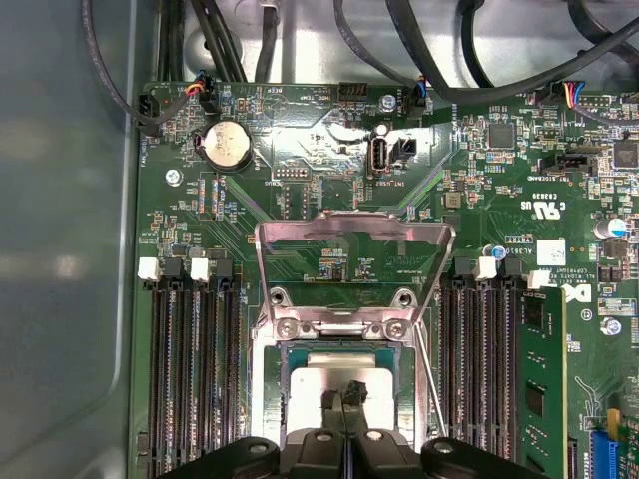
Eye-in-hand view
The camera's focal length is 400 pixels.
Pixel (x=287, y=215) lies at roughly 17.6 cm from the camera.
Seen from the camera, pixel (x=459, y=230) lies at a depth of 17.7 cm.
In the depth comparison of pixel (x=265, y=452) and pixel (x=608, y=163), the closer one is pixel (x=265, y=452).
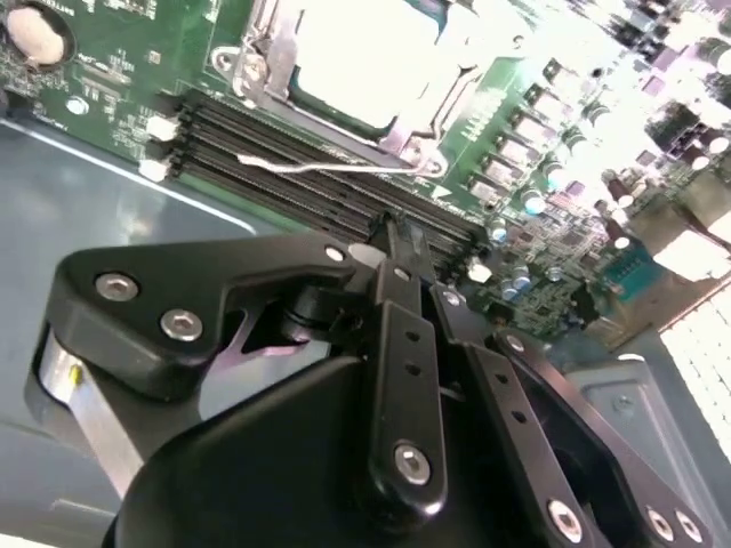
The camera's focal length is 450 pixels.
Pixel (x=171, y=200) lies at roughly 20.5 cm from the camera.
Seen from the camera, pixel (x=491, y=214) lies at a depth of 20.9 cm.
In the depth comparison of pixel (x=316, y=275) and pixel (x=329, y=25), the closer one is pixel (x=316, y=275).
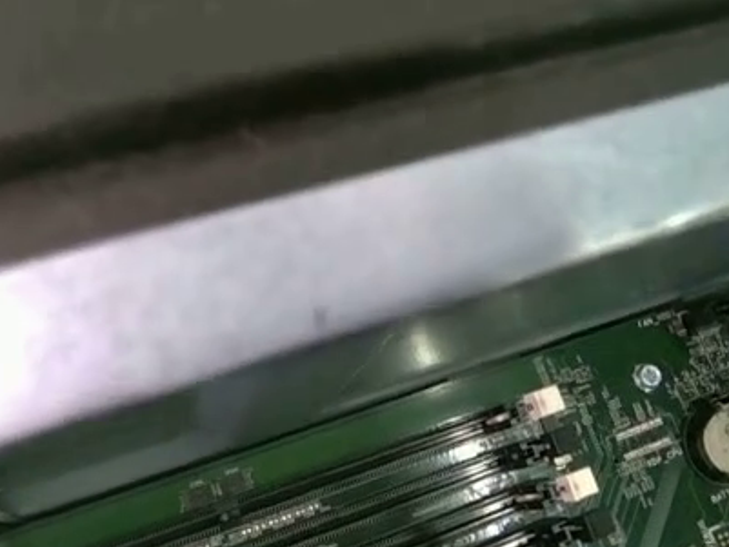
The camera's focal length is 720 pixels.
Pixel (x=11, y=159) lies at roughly 2.8 cm from the camera.
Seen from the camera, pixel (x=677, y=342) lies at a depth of 20.6 cm.
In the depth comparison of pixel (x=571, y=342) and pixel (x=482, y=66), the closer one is pixel (x=482, y=66).
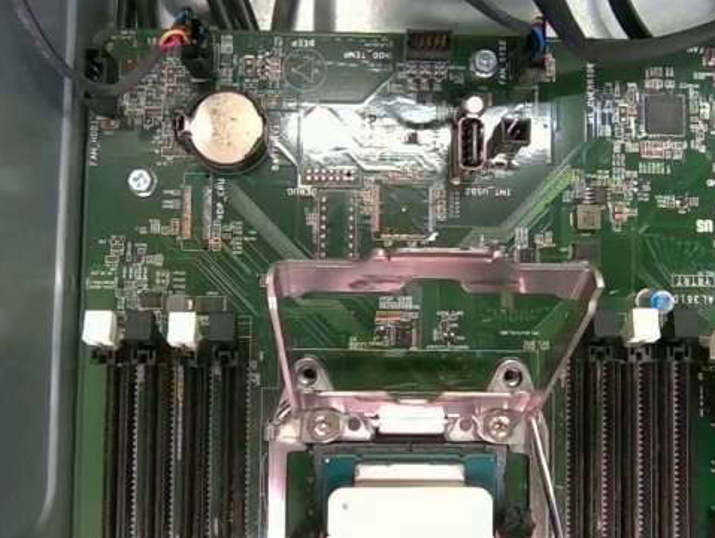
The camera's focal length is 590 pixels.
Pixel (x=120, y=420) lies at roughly 15.8 cm from the camera.
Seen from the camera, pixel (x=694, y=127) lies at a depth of 16.8 cm.
